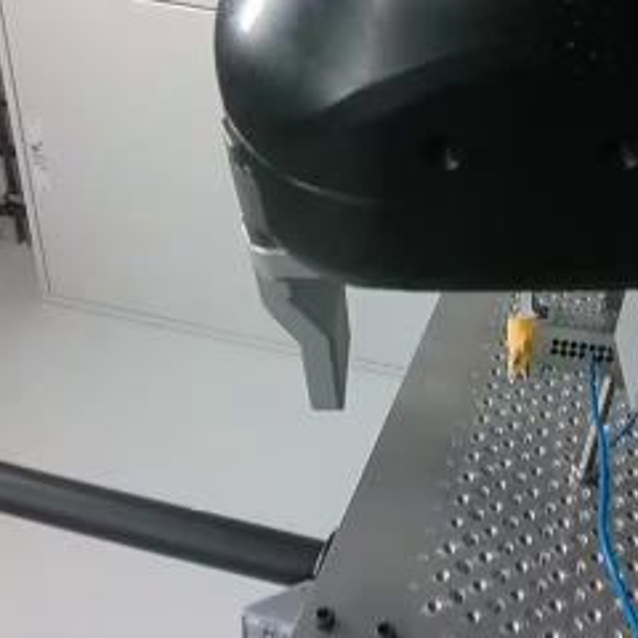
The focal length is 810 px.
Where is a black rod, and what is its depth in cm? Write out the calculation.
Pixel: (78, 506)
Edge pixels: (75, 530), (87, 484)
Apparent span = √((87 − 75)² + (530 − 484)²) = 48 px
Actual span ≈ 2.7 cm
Depth = focal length × actual span ÷ apparent span = 810 × 2.7 ÷ 48 = 45.6 cm
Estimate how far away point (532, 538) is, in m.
0.458
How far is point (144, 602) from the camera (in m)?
1.222
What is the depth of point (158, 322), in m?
1.794
